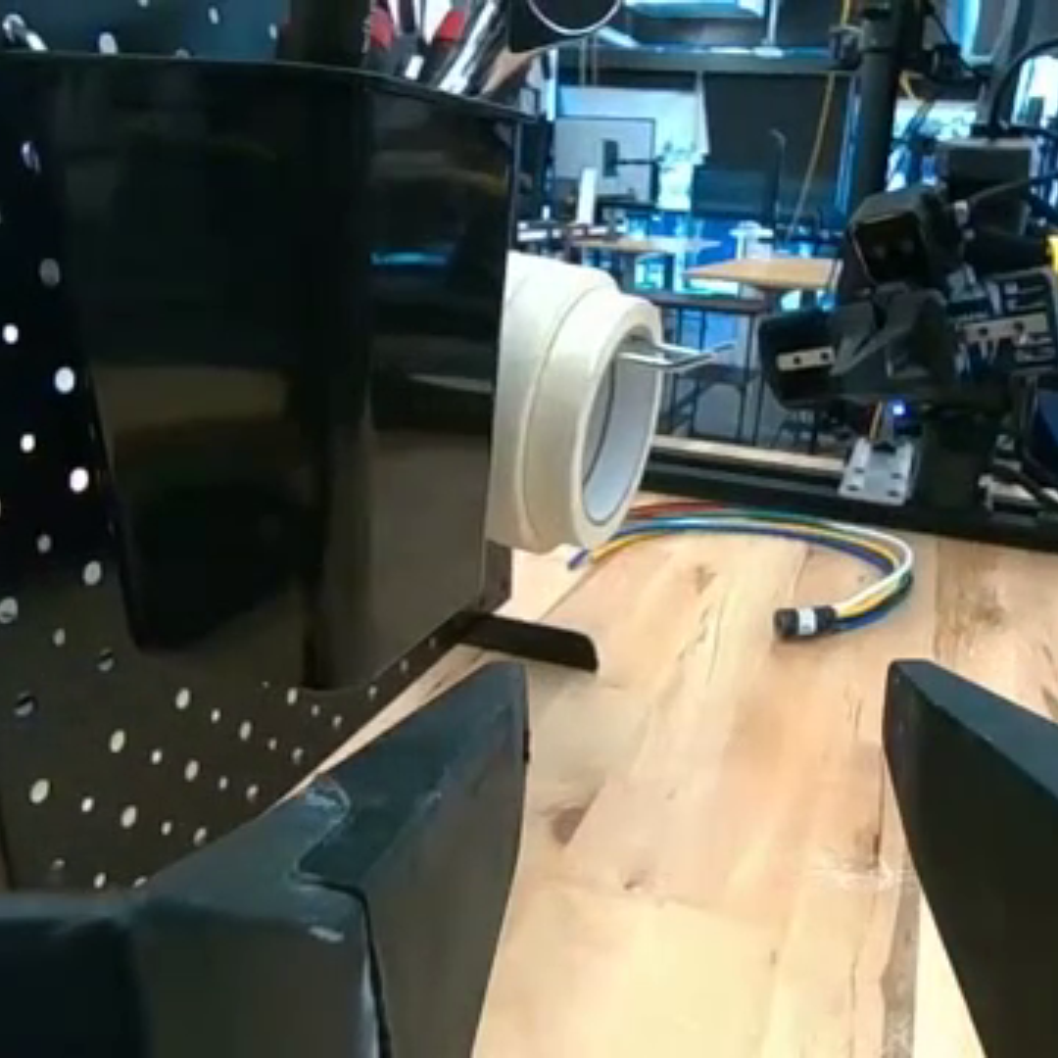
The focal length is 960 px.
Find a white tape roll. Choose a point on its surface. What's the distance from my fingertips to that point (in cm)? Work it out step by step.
Where the fingertips would meet: at (725, 705), depth ≈ 11.0 cm
White tape roll: at (580, 398), depth ≈ 34.1 cm
Ahead = object depth - fingertip depth = 34.1 - 11.0 = 23.1 cm
Right of the fingertips ≈ -3.0 cm
Down from the fingertips ≈ -6.9 cm
Distance = √(ahead² + right² + down²) = √(23.1² + (-3.0)² + (-6.9)²) = 24.3 cm
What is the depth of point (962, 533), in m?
0.732
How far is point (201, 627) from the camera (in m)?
0.231
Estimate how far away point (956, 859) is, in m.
0.092
